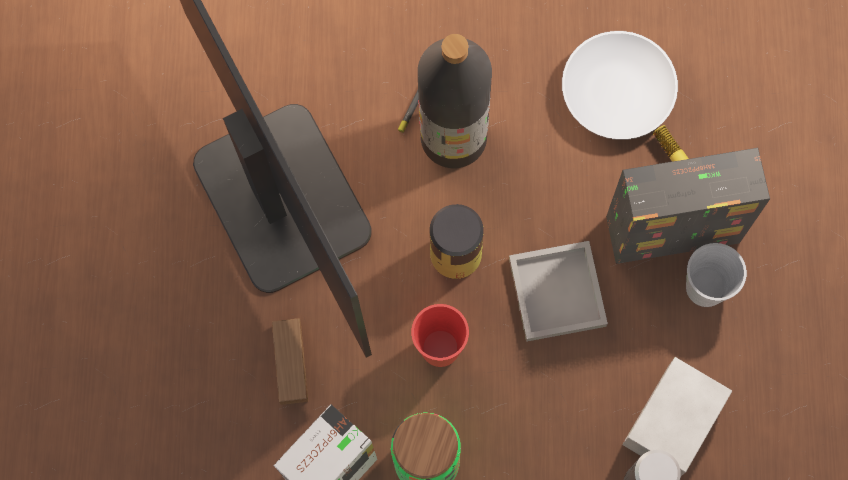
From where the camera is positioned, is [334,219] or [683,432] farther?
[334,219]

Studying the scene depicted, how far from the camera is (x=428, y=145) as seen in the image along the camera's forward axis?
6.568ft

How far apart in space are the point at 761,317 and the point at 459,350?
40.3cm

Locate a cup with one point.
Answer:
[440, 334]

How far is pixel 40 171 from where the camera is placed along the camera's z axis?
205.3 centimetres

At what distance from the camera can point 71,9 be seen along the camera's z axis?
6.934 ft

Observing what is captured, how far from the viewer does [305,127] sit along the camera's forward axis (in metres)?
2.053

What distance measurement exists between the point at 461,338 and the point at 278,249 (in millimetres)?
269

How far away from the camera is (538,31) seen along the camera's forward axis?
2.095 meters

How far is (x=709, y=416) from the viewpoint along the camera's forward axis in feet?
6.206

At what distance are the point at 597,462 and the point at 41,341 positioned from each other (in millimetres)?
722

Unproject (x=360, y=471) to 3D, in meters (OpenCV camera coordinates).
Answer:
(-0.077, 0.282, 1.899)

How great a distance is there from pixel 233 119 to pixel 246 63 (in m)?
0.334

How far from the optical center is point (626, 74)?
2.073 metres

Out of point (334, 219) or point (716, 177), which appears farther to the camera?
point (334, 219)

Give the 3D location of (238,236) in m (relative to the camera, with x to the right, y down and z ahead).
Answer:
(-0.240, -0.005, 2.015)

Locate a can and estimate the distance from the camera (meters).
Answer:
[456, 241], 1.893 meters

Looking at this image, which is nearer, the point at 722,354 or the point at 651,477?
the point at 651,477

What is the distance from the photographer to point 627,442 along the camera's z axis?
1915mm
